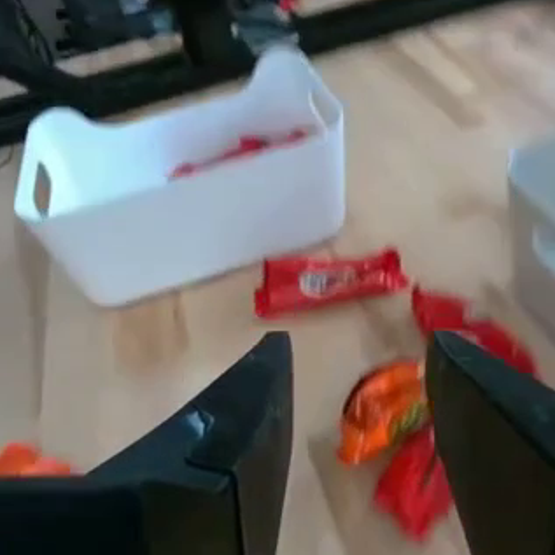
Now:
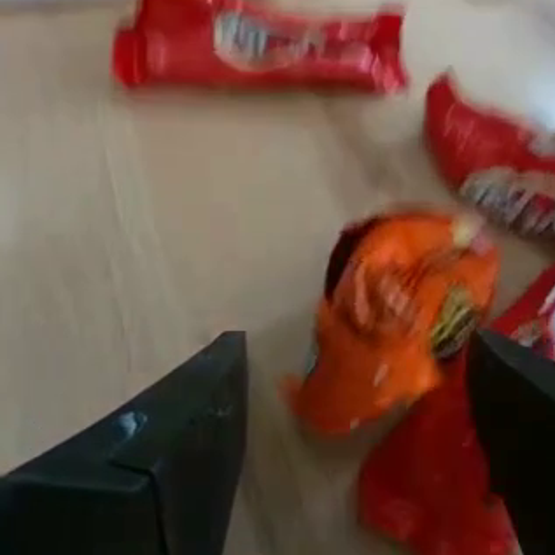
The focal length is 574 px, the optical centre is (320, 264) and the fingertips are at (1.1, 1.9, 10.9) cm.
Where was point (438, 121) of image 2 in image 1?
[416, 308]
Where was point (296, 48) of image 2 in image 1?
[340, 282]
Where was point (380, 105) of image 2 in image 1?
[391, 299]
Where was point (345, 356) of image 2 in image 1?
[351, 434]
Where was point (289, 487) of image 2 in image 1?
[343, 496]
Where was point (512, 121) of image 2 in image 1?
[454, 302]
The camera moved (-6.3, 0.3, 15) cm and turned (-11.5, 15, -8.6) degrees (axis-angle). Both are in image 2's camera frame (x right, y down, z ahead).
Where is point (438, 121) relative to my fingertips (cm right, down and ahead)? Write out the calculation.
Match in image 1: (416, 308)
Lens distortion: small
Corrected for the turn = (416, 308) rotated by (11.5, -15, 8.6) degrees = (266, 195)
Shift in x = 266 - 438 = -172 px
Pixels from centre = 266 - 320 = -54 px
Depth = (focal length * move right - pixels from centre * move ahead) / shift = (574 * (-6.3) - (-54) * 15) / (-172) = (-3616.2 - (-810)) / (-172) = -2806.2 / (-172) = 16.3 cm
Right of the camera = (x - centre x) * depth / focal length = (438 - 320) * 16.3 / 574 = 3.4 cm
Down from the camera = (y - centre y) * depth / focal length = (121 - 264) * 16.3 / 574 = -4.1 cm
From the fingertips = (right, down, depth) - fingertips = (3.4, -4.1, 16.3) - (1.1, 1.9, 10.9) = (2.3, -6.0, 5.4) cm
Between the fingers? no
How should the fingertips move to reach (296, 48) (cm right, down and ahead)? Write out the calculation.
Match in image 1: (340, 282)
Lens distortion: small
Corrected for the turn = (340, 282) rotated by (11.5, -15, 8.6) degrees = (193, 156)
Shift in y = 156 - 48 = 108 px
Pixels from centre = 156 - 264 = -108 px
Depth = (focal length * move down - pixels from centre * move ahead) / shift = (574 * 0.3 - (-108) * 15) / 108 = (172.2 - (-1620)) / 108 = 1792.2 / 108 = 16.6 cm
Right of the camera = (x - centre x) * depth / focal length = (296 - 320) * 16.6 / 574 = -0.7 cm
Down from the camera = (y - centre y) * depth / focal length = (48 - 264) * 16.6 / 574 = -6.2 cm
From the fingertips = (right, down, depth) - fingertips = (-0.7, -6.2, 16.6) - (1.1, 1.9, 10.9) = (-1.8, -8.1, 5.7) cm
Between the fingers? no
